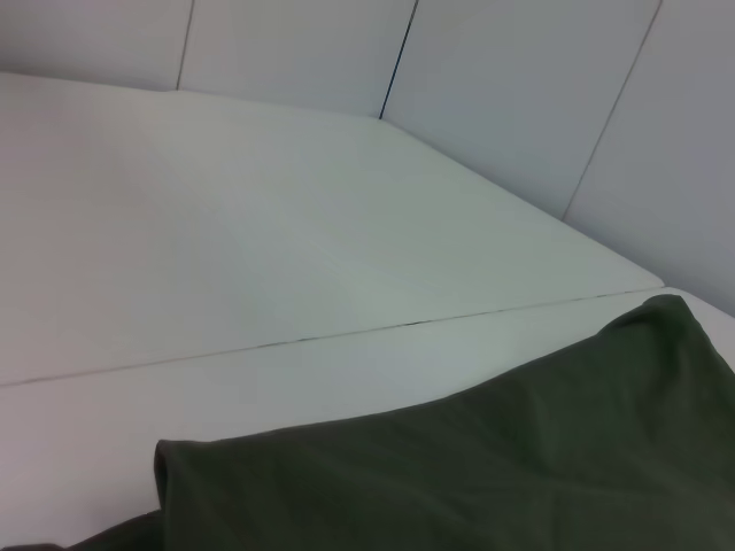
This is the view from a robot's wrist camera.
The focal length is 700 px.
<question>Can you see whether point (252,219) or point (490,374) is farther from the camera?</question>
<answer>Point (252,219)</answer>
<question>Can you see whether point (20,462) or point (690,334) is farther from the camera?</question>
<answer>Point (690,334)</answer>
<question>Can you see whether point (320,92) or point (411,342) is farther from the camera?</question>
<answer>Point (320,92)</answer>
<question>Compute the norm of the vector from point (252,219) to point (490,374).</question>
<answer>~27.4 centimetres</answer>
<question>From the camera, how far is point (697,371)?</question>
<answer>~53.6 centimetres</answer>
